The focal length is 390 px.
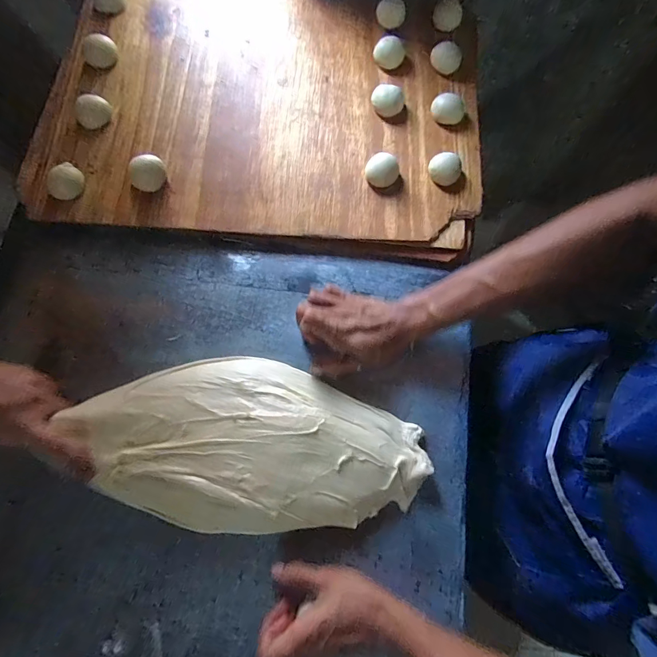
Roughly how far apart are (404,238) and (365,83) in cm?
25.2

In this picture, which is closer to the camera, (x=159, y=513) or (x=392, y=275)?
(x=159, y=513)

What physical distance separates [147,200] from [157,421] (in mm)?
291

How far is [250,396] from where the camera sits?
0.44 metres

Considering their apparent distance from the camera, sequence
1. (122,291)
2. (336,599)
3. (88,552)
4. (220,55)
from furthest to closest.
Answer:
1. (220,55)
2. (122,291)
3. (88,552)
4. (336,599)

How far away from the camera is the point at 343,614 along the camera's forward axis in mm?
358

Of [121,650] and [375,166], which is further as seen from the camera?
[375,166]

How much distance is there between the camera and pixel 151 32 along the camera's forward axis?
1.982 feet

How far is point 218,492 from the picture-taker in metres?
0.40

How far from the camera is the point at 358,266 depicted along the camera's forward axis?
0.52 metres

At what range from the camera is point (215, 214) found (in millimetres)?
512

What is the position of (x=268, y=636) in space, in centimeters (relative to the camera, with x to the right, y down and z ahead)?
(-5.5, 28.2, 35.5)

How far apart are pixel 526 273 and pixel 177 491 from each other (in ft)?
1.37

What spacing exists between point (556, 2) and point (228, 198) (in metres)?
0.62

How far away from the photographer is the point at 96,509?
41.7 centimetres

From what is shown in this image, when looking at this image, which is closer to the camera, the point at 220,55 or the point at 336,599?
the point at 336,599

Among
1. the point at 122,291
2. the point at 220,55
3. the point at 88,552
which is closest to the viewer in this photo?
the point at 88,552

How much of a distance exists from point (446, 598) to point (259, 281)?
41.6 cm

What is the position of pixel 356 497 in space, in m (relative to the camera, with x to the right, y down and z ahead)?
(0.030, 0.180, 0.413)

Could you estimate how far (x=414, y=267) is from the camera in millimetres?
517

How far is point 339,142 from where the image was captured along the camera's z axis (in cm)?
53.9

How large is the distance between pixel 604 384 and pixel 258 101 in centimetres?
56.8

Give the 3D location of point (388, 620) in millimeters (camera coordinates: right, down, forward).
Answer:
(55, 267, 355)
